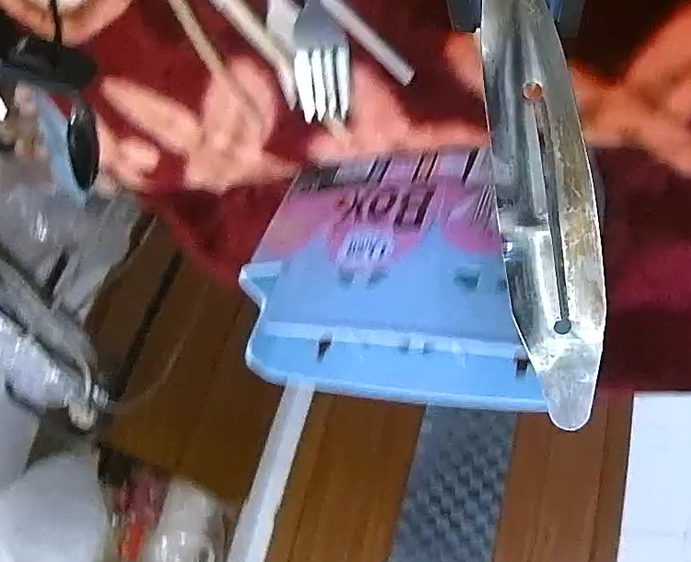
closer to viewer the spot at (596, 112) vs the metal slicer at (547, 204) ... the metal slicer at (547, 204)
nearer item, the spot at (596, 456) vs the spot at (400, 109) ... the spot at (400, 109)
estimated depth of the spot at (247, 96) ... 30 cm
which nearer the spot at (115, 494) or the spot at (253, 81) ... the spot at (253, 81)
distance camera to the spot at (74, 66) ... 22 cm
